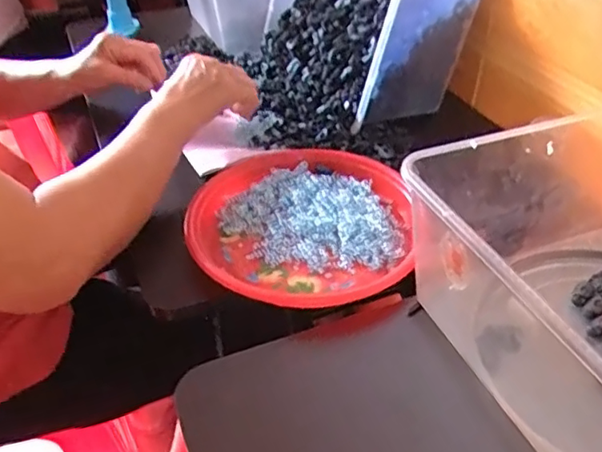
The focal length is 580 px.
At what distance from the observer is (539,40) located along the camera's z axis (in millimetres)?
704

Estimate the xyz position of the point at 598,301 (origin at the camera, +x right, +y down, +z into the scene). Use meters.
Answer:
(0.265, 0.067, 0.517)

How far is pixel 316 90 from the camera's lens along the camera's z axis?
0.790 meters

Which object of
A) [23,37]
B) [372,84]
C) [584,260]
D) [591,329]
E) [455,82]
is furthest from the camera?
[23,37]

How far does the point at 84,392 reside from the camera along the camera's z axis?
688mm

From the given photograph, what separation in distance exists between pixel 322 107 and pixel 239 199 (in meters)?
0.193

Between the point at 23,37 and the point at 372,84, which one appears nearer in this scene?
the point at 372,84

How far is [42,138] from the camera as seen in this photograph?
1.582 metres

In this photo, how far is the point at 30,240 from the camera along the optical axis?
0.481 metres

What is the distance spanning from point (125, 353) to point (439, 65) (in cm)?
53.3

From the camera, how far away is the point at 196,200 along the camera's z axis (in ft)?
2.079

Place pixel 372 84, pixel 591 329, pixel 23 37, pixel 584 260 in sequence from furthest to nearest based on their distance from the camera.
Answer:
pixel 23 37 > pixel 372 84 > pixel 584 260 > pixel 591 329

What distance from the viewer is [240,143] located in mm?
763

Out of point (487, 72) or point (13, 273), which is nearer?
point (13, 273)

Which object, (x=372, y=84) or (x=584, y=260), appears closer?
(x=584, y=260)

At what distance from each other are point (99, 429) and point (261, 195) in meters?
0.546

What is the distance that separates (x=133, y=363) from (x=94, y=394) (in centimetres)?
7.6

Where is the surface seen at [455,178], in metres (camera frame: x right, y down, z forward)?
(0.128, -0.039, 0.480)

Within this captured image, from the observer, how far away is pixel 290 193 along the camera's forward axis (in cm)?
63.7

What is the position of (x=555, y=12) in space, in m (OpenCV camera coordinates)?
(0.297, -0.249, 0.676)

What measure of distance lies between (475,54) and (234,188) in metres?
0.396

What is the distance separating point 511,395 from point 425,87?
0.460 meters

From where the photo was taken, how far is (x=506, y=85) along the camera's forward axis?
85.3cm
